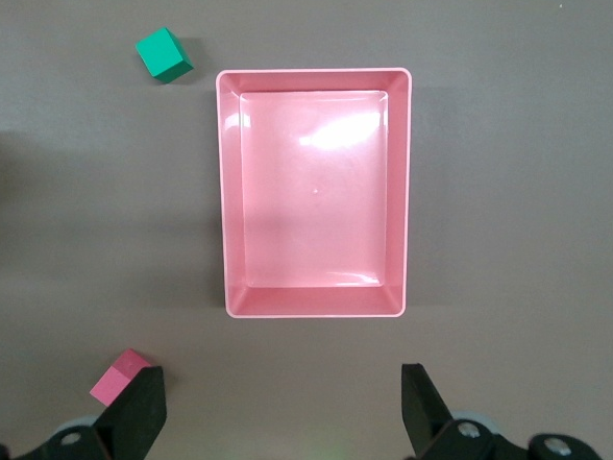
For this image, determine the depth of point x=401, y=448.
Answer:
688 mm
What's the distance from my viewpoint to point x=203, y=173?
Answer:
611 mm
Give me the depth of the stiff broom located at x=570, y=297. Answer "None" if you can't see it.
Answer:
None
